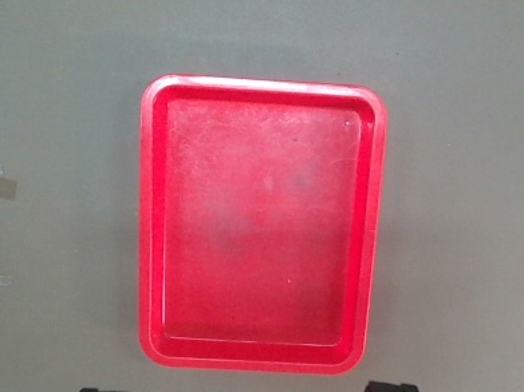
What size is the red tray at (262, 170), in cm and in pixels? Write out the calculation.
Physical size: about 32.8 cm
Edges: (248, 369), (266, 80)
Size in pixels = sqrt((266 - 248)^2 + (369 - 80)^2) = 290 px
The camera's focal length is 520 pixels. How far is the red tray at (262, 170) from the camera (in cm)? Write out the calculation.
Distance = focal length * physical size / size in pixels = 520 * 32.8 / 290 = 58.8 cm
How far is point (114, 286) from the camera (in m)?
0.619
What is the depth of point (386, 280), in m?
0.622
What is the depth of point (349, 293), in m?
0.617
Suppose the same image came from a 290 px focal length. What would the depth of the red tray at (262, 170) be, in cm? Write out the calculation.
Distance = focal length * physical size / size in pixels = 290 * 32.8 / 290 = 32.8 cm
